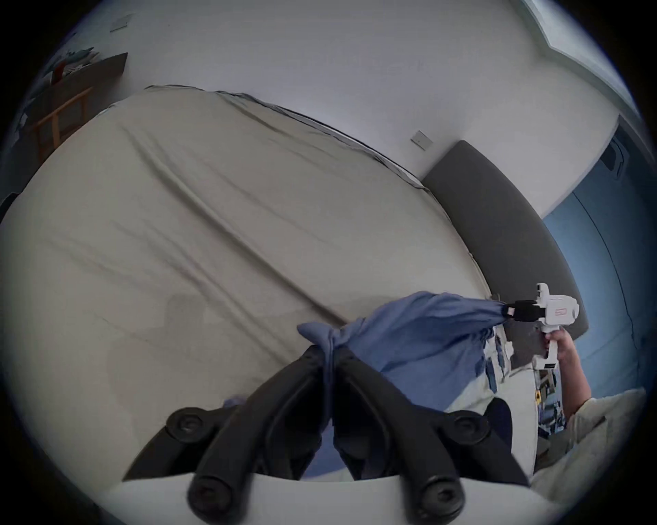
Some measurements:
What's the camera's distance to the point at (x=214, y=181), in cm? About 32.7 cm.
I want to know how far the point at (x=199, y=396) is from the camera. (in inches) About 6.0 in.
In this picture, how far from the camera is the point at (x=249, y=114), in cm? About 57.7 cm.
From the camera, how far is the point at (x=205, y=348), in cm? About 18.6 cm.
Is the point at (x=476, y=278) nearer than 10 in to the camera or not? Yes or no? No.
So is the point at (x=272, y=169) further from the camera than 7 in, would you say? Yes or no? Yes.
